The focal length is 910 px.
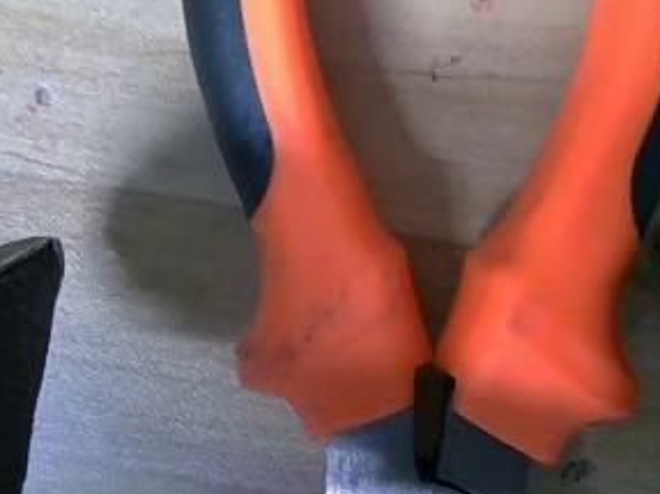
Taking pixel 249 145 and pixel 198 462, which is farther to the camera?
pixel 198 462

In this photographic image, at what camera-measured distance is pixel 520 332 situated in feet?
0.30

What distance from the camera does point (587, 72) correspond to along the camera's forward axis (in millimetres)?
93

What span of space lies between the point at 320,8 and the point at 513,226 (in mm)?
34

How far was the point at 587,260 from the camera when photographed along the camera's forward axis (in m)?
0.09

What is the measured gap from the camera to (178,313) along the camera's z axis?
0.362 feet

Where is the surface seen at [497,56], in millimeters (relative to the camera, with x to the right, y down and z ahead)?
(19, -22, 105)

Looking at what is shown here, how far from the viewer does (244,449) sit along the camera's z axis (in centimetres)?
11.2

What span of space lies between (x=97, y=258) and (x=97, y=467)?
0.03m

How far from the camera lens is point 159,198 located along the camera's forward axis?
0.356 feet

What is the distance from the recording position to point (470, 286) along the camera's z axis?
0.309 ft

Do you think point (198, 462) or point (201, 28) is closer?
point (201, 28)

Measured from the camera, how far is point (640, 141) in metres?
0.09

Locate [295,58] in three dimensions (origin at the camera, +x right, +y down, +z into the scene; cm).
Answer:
(-0.4, -1.9, 9.1)

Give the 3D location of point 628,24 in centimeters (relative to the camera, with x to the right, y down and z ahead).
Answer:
(2.9, -2.2, 9.0)

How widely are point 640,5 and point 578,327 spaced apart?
32 millimetres

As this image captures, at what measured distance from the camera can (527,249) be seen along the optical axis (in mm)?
91

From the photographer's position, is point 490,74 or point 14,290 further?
point 490,74

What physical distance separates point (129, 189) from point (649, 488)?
7.1 cm

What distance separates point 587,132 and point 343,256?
0.03 metres

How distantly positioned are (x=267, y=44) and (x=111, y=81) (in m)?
0.03
